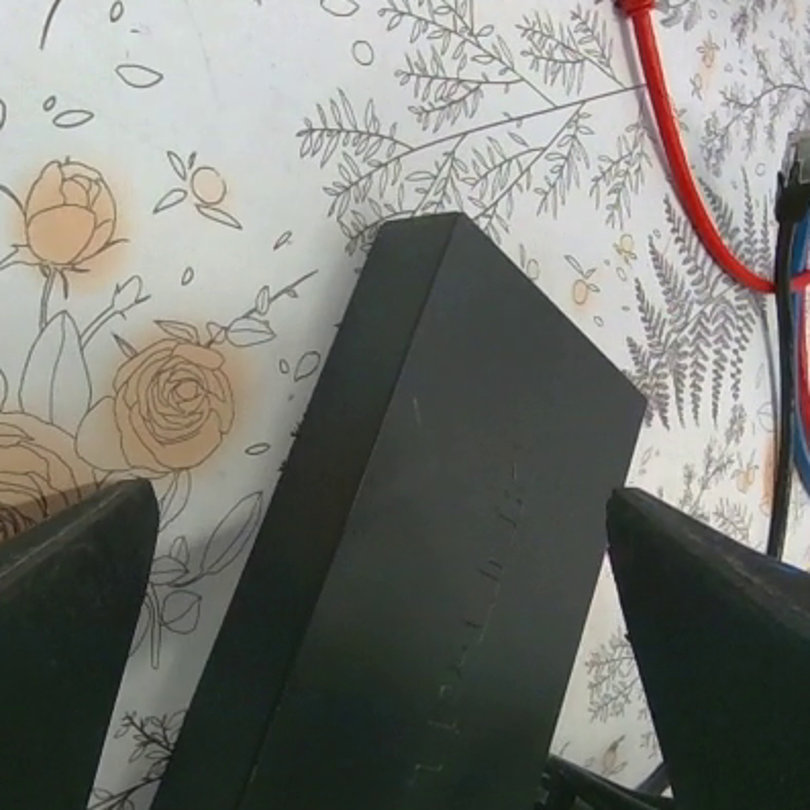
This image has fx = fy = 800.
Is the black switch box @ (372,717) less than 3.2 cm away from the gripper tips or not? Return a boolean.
false
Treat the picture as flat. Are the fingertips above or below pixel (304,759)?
above
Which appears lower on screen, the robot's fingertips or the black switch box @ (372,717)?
the black switch box @ (372,717)
